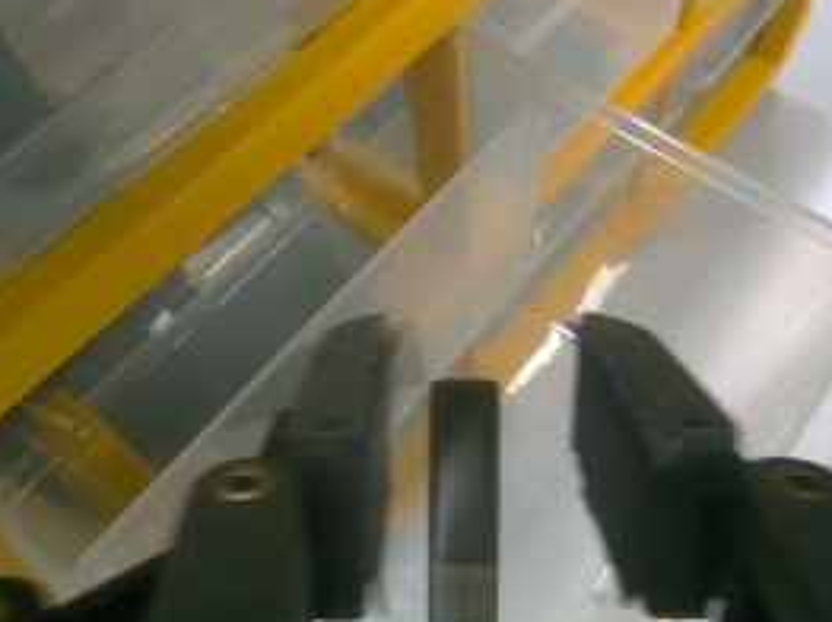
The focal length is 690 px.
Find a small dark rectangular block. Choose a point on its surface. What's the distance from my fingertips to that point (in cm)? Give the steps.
Where the fingertips would meet: at (475, 376), depth ≈ 11.4 cm
Small dark rectangular block: at (465, 499), depth ≈ 16.2 cm
Forward = object depth - fingertip depth = 16.2 - 11.4 = 4.8 cm
Right of the fingertips ≈ 0.2 cm
Down from the fingertips ≈ 3.2 cm
Distance = √(forward² + right² + down²) = √(4.8² + 0.2² + 3.2²) = 5.8 cm
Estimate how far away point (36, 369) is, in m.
0.100
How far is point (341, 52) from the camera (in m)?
0.115
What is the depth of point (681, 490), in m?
0.075
